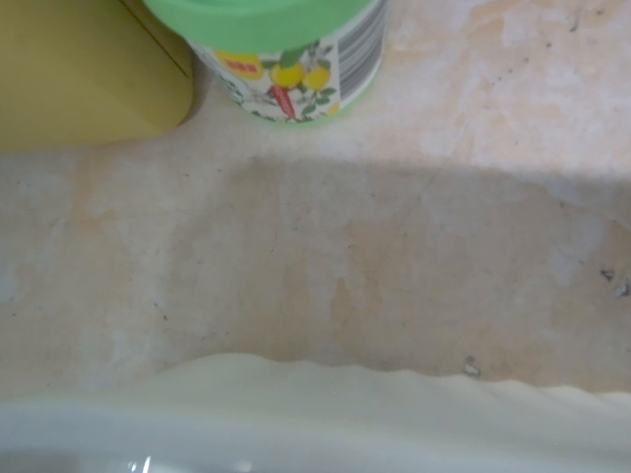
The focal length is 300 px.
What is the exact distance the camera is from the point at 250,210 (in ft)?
0.341

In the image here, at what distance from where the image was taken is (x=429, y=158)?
9.7cm

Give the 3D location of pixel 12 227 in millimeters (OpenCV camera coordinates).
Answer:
(-105, -3, 116)

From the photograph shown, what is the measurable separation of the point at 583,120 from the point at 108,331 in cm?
17.2

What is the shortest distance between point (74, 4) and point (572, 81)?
0.447 feet

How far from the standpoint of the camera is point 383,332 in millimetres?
94

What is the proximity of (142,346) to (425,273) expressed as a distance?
0.317 feet

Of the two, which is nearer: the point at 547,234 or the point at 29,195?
the point at 547,234

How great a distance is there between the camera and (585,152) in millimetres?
89

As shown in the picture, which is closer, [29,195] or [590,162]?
[590,162]

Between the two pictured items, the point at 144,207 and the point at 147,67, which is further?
the point at 144,207

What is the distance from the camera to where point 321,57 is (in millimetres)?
72

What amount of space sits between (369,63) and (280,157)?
39 mm

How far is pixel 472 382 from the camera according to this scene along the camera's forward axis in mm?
88

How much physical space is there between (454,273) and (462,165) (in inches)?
1.33

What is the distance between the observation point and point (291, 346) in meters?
0.098

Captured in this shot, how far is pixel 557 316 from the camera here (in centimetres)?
8.7

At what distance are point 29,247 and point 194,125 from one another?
0.229 ft

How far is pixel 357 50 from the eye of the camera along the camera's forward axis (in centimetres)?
7.7

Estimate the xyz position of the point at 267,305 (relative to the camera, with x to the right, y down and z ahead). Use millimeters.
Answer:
(-15, 22, 101)

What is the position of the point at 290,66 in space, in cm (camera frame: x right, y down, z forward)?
(-0.6, -3.8, 7.3)
